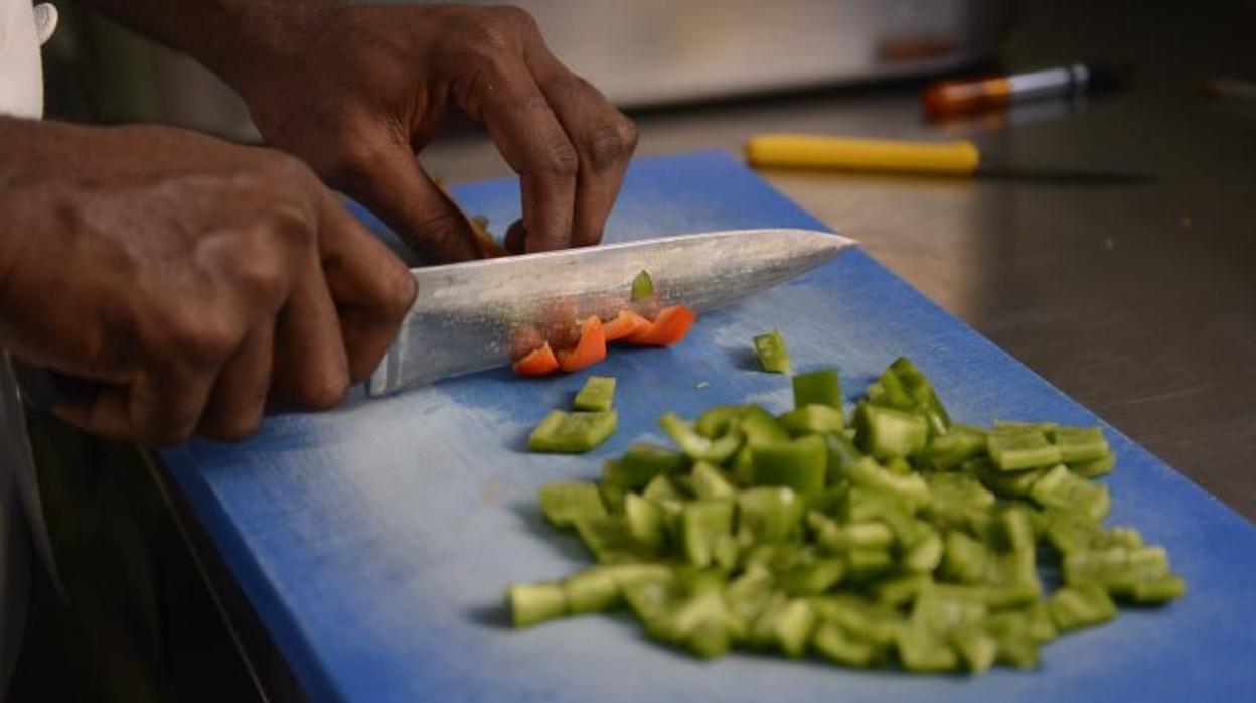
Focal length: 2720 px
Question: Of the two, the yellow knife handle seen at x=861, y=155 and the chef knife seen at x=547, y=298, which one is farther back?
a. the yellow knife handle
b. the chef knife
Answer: a.

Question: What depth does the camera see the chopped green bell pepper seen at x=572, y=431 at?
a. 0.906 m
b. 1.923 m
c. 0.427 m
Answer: a.

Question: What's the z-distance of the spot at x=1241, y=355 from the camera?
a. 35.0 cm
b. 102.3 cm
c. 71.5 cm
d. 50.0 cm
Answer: b.

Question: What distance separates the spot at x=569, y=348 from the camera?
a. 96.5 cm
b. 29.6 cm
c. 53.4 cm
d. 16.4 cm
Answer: a.

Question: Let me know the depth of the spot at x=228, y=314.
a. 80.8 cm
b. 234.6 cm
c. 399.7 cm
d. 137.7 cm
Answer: a.

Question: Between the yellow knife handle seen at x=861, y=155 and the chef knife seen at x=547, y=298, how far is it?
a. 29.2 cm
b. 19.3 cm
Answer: a.

